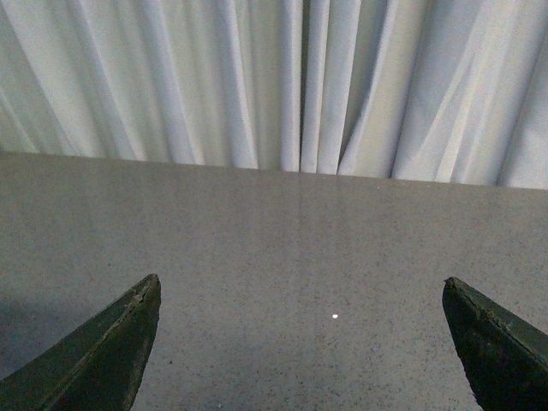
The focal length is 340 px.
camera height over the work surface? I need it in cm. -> 30.3cm.
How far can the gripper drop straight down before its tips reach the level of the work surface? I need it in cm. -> 23.0cm.
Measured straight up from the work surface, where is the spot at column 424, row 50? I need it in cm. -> 22.6cm.
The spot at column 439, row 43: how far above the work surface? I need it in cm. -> 23.6cm.
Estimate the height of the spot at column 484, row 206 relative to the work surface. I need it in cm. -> 0.0cm.
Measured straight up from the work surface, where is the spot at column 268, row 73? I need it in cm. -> 18.3cm.
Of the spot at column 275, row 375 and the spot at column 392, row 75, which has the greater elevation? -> The spot at column 392, row 75.
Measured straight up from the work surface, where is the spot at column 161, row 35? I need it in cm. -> 24.9cm.
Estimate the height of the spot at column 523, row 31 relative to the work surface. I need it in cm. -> 24.9cm.
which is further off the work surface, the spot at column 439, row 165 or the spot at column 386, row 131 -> The spot at column 386, row 131.
